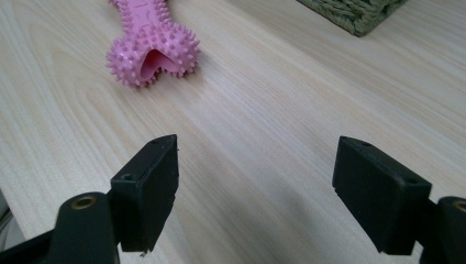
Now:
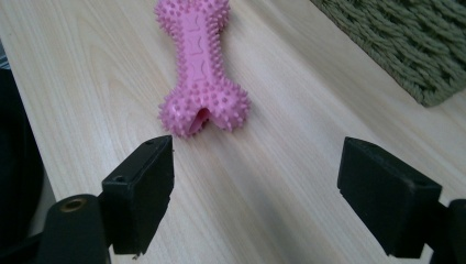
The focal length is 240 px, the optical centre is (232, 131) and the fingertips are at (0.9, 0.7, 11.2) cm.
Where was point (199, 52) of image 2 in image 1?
[143, 4]
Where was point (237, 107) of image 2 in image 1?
[186, 43]
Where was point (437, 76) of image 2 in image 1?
[359, 1]
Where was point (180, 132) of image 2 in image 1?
[131, 75]
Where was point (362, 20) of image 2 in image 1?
out of view
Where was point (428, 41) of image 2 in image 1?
out of view
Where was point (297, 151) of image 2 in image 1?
[255, 89]
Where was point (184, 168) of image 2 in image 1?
[140, 119]
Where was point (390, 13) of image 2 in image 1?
out of view
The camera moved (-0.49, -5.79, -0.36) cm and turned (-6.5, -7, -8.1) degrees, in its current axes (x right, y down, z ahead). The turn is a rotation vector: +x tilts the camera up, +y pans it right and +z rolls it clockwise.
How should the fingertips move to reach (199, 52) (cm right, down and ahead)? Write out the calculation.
Same point in image 1: (143, 4)
Lens distortion: small
Corrected for the turn = (143, 4) rotated by (6.5, 7, 8.1) degrees = (191, -38)
Disparity in y = -38 - 52 = -90 px
Pixels from centre = -38 - 131 = -169 px
Depth = (focal length × move down - pixels from centre × move ahead) / disparity = (240 × (-5.79) - (-169) × (-0.36)) / (-90) = (-1389.6 - 60.84) / (-90) = -1450.44 / (-90) = 16.1 cm
Right of the camera = (x - centre x) × depth / focal length = (199 - 232) × 16.1 / 240 = -2.2 cm
Down from the camera = (y - centre y) × depth / focal length = (52 - 131) × 16.1 / 240 = -5.3 cm
From the fingertips = (right, down, depth) - fingertips = (-2.2, -5.3, 16.1) - (0.9, 0.7, 11.2) = (-3.1, -6.0, 4.9) cm
Would the fingertips close on that exact spot? no
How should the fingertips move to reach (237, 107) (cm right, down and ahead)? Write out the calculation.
Same point in image 1: (186, 43)
Lens distortion: small
Corrected for the turn = (186, 43) rotated by (6.5, 7, 8.1) degrees = (229, 8)
Disparity in y = 8 - 107 = -99 px
Pixels from centre = 8 - 131 = -123 px
Depth = (focal length × move down - pixels from centre × move ahead) / disparity = (240 × (-5.79) - (-123) × (-0.36)) / (-99) = (-1389.6 - 44.28) / (-99) = -1433.88 / (-99) = 14.5 cm
Right of the camera = (x - centre x) × depth / focal length = (237 - 232) × 14.5 / 240 = 0.3 cm
Down from the camera = (y - centre y) × depth / focal length = (107 - 131) × 14.5 / 240 = -1.4 cm
From the fingertips = (right, down, depth) - fingertips = (0.3, -1.4, 14.5) - (0.9, 0.7, 11.2) = (-0.6, -2.1, 3.3) cm
Would the fingertips close on that exact spot? no
